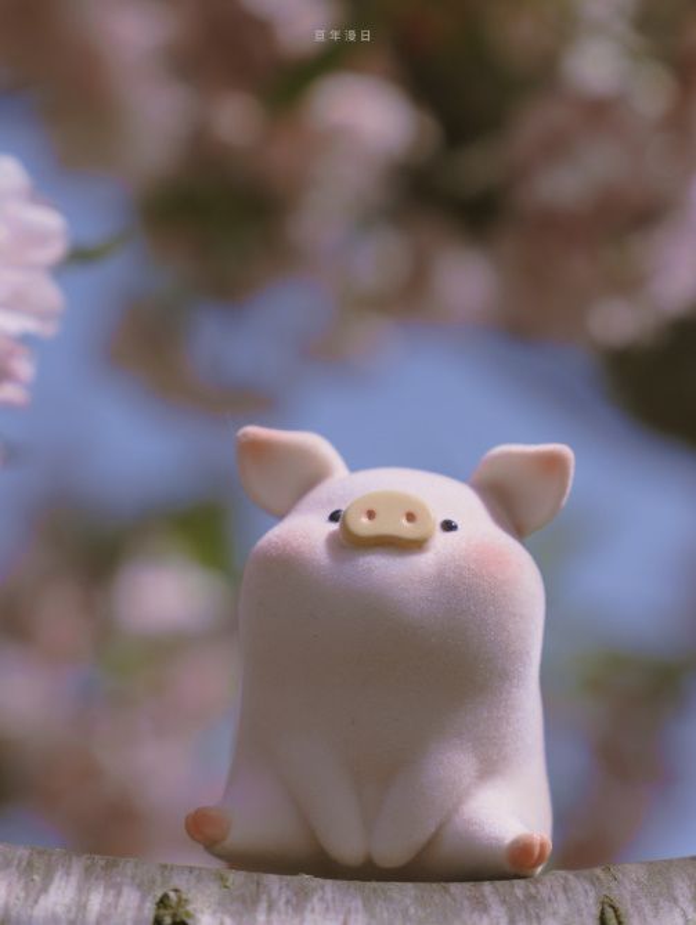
how wide would u say the pig figurine near (389, 668) is
Tell me briefly. About 6.3 centimeters, judging by the image.
